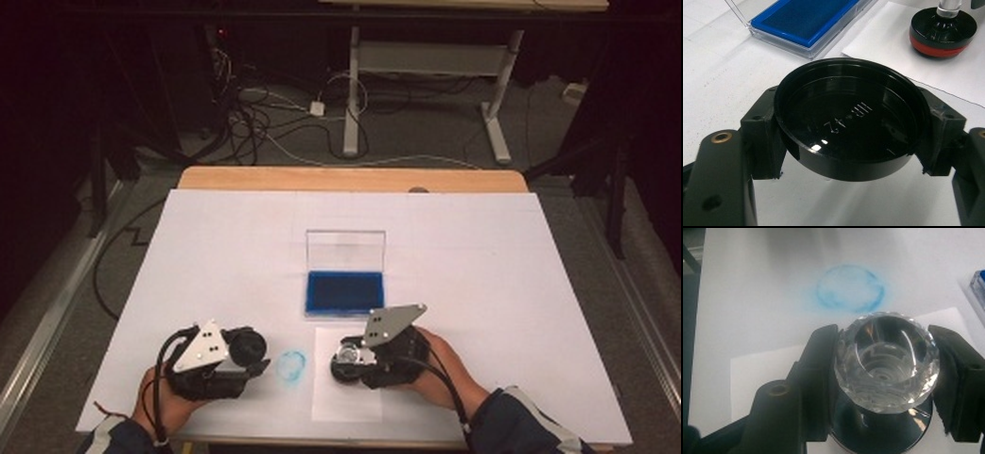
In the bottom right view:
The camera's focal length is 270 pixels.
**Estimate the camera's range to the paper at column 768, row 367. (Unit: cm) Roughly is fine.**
16 cm from the camera.

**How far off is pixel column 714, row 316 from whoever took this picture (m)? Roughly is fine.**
It's about 0.19 m away.

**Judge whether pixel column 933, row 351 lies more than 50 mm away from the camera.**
Yep.

